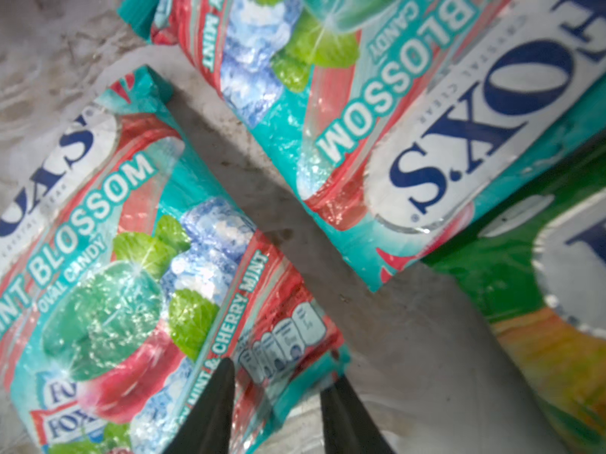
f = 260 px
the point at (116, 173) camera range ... 86 mm
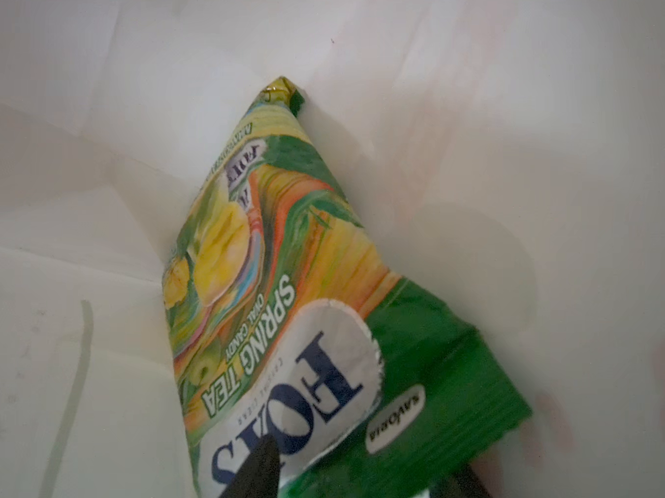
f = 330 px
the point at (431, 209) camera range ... 126 mm
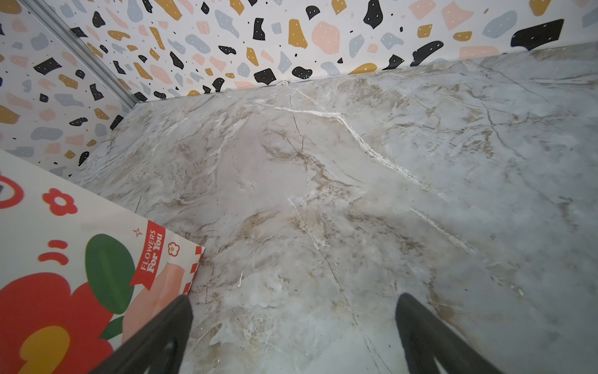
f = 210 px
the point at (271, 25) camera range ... 430 mm
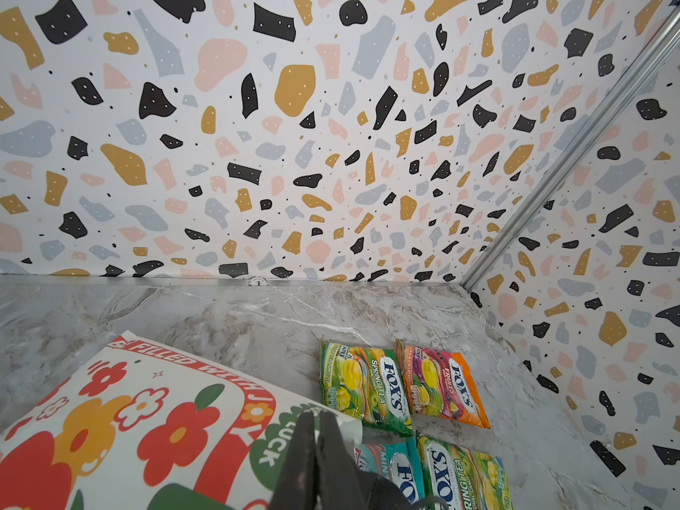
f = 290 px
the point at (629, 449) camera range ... 572 mm
